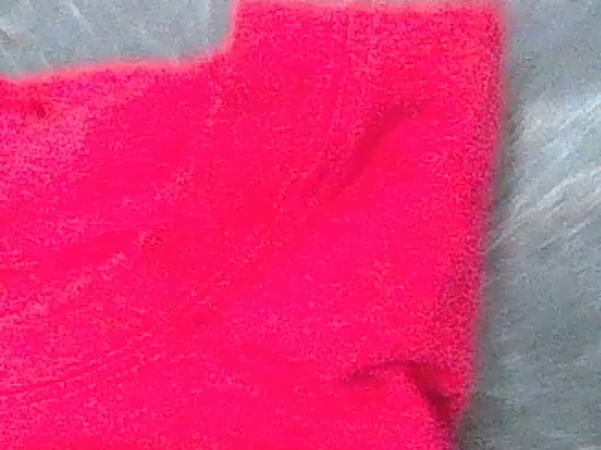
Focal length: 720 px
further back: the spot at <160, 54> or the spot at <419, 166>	spot at <160, 54>
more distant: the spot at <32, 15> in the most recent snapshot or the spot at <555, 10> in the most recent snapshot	spot at <32, 15> in the most recent snapshot
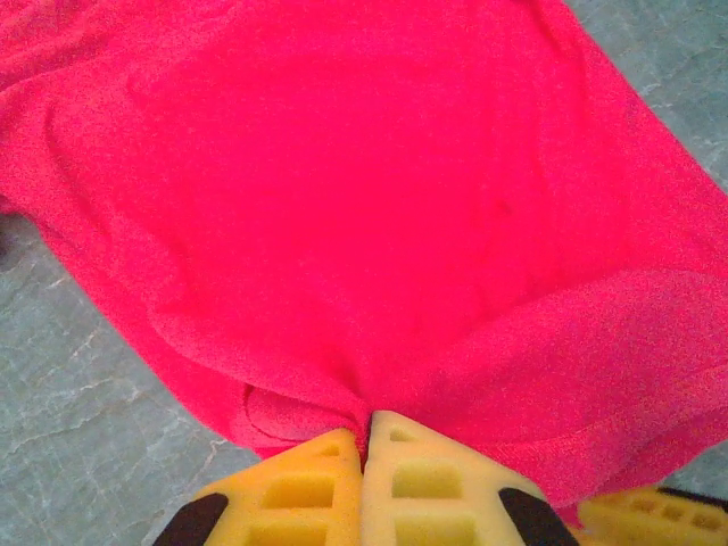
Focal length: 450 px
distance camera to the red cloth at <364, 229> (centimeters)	28.8
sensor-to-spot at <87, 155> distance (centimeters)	30.0
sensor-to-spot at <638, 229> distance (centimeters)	28.4
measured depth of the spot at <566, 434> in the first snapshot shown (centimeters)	16.0
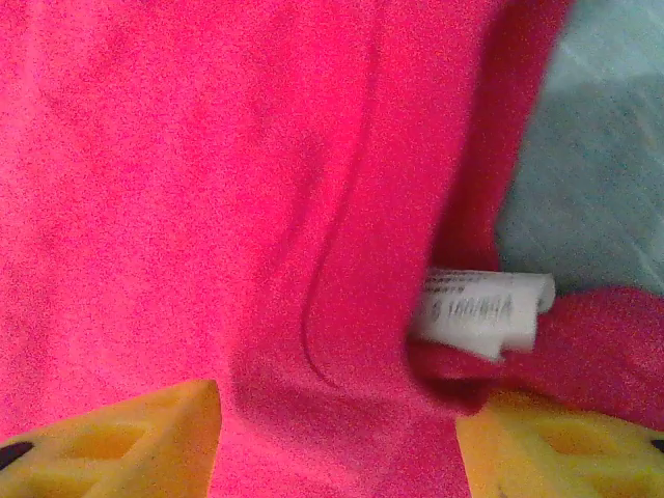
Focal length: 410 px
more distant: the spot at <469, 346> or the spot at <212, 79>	spot at <212, 79>
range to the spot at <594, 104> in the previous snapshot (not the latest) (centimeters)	29.6
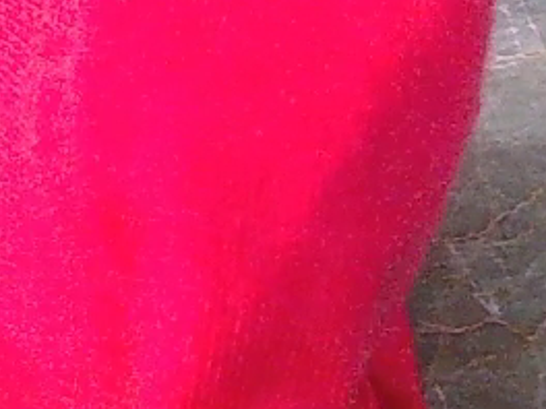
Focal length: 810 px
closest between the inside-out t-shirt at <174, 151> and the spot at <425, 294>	inside-out t-shirt at <174, 151>
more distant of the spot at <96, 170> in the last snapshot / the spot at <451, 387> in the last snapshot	spot at <451, 387> in the last snapshot
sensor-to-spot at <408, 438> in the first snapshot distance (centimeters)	15.5
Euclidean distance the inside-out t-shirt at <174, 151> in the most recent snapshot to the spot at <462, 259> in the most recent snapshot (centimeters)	13.5
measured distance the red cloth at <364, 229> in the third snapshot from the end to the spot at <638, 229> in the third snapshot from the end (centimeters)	17.5
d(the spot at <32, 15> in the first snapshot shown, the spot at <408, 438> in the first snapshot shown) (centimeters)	16.2
